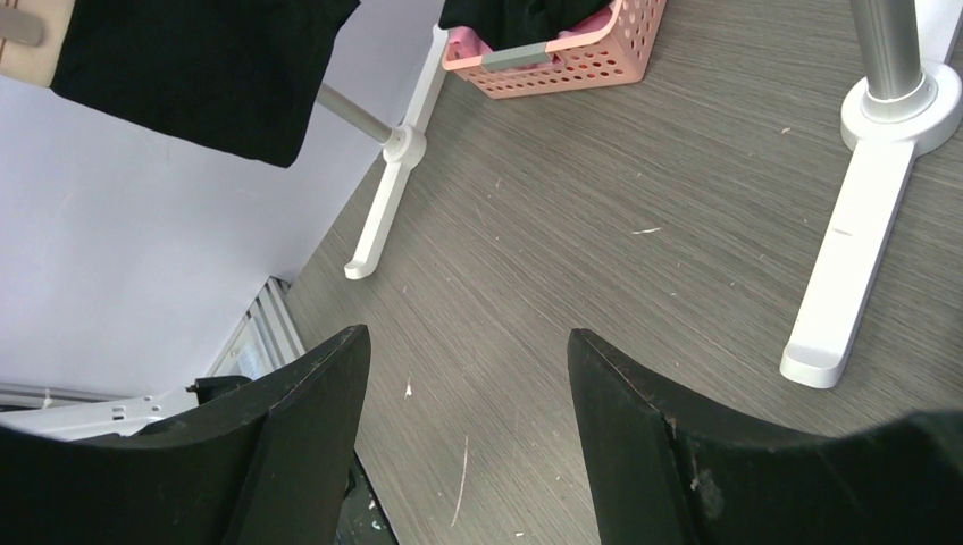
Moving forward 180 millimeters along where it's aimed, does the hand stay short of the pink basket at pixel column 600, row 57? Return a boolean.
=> True
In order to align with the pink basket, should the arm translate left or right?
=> right
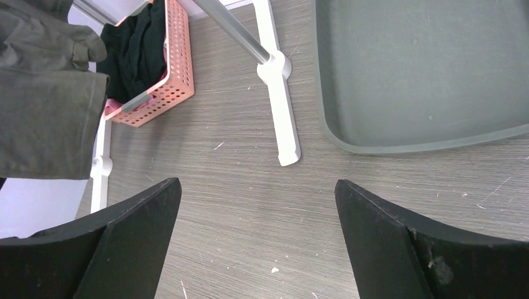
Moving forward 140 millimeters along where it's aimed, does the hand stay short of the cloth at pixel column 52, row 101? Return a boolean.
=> True
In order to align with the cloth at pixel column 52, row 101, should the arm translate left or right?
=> left
